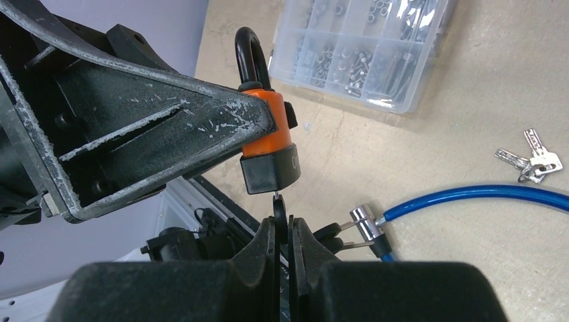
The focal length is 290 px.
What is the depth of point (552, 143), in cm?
23.9
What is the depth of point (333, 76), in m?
0.333
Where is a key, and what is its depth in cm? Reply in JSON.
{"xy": [546, 161], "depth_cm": 24.1}
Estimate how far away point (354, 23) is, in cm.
31.5
